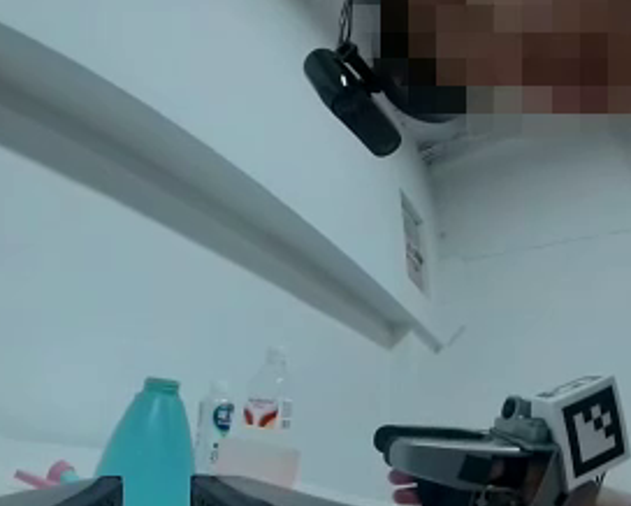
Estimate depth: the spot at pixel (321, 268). Approximately 1.45 m.
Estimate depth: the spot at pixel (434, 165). Approximately 3.13 m.
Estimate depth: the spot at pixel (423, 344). Approximately 2.28 m.
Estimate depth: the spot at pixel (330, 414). Approximately 1.38 m.
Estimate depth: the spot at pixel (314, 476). Approximately 1.22 m.
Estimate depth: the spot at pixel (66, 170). Approximately 0.64 m.
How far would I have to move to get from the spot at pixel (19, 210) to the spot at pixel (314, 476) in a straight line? Approximately 1.32 m.
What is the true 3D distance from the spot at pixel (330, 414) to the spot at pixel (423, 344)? Approximately 1.08 m.
